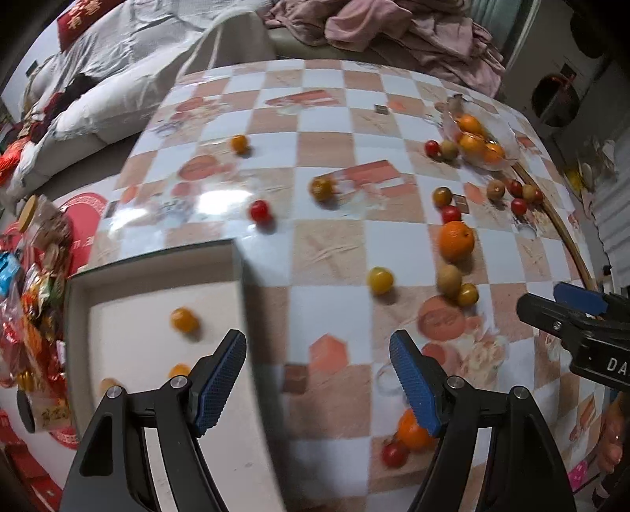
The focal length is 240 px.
farthest of the spot at pixel (447,394) and the spot at pixel (455,110)	The spot at pixel (455,110).
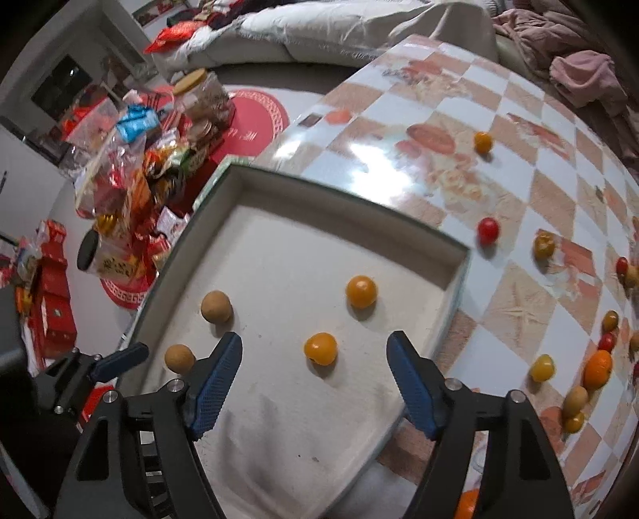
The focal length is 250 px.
farthest of the spot at pixel (215,88) and the spot at pixel (513,325)	The spot at pixel (215,88).
